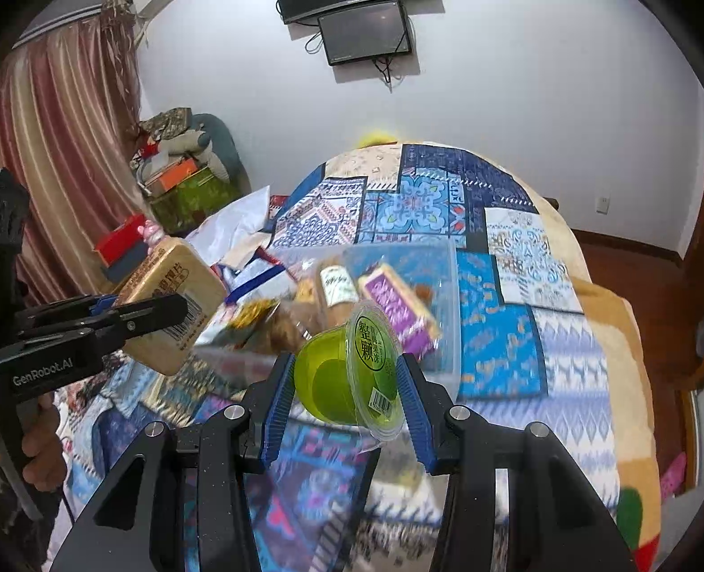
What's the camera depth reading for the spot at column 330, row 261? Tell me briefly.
The camera is 27.7 centimeters from the spot at column 330, row 261.
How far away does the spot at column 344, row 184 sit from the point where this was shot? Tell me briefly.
That's 53.5 centimeters.
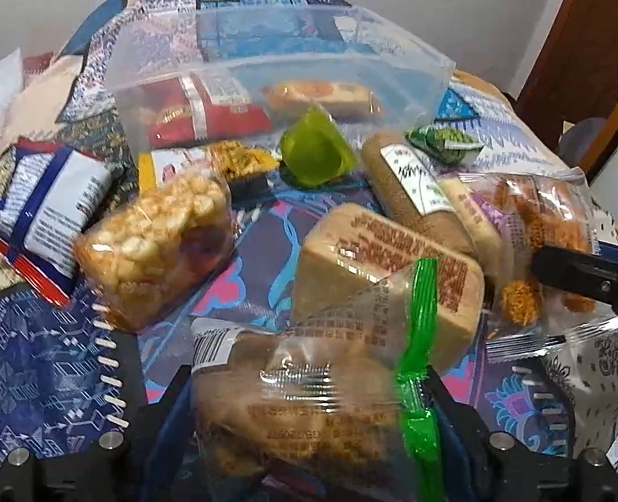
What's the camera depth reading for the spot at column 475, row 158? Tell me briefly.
The camera is 26.5 centimeters from the spot at column 475, row 158.
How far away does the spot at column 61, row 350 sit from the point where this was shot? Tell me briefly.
That's 14.5 centimeters.
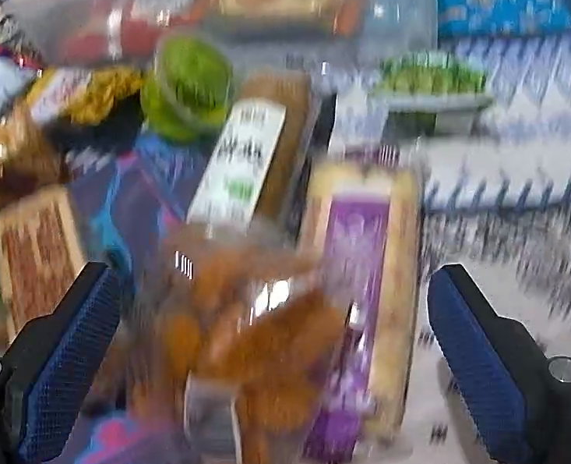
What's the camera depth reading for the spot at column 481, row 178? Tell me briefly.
The camera is 19.1 centimeters from the spot at column 481, row 178.
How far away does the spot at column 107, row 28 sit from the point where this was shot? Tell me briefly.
That's 24.5 centimeters.
